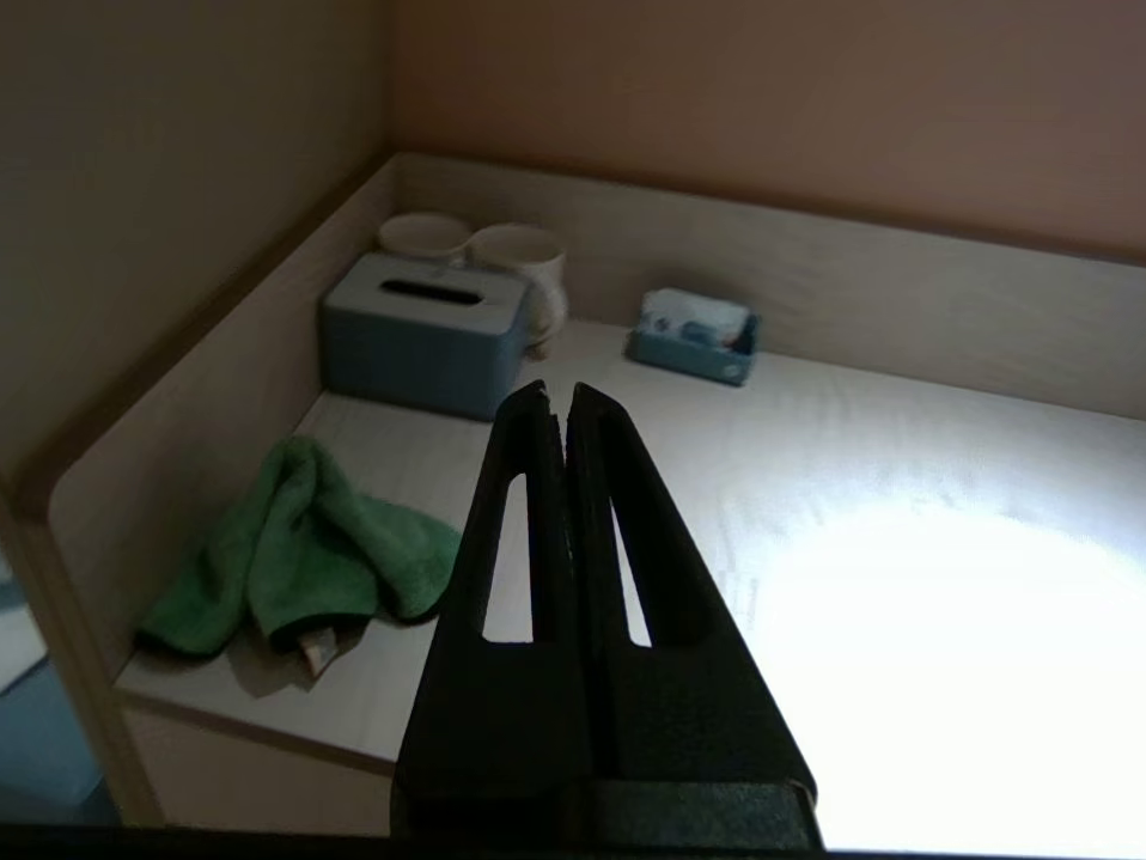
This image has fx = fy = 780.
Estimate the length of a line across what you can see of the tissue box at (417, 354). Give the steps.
Actual size ≈ 13.0 cm
Opposite edges: (409, 406), (433, 262)
Size in pixels = √((433 − 409)² + (406 − 262)²) = 146 px
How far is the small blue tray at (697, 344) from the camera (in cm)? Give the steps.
Actual size ≈ 12.1 cm
Opposite edges: (629, 337), (755, 351)
Size in pixels = √((755 − 629)² + (351 − 337)²) = 127 px
Depth = focal length × actual size / size in pixels = 780 × 12.1 / 127 = 74.3 cm
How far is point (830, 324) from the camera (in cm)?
77.1
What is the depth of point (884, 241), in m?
0.710
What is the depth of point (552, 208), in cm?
76.1
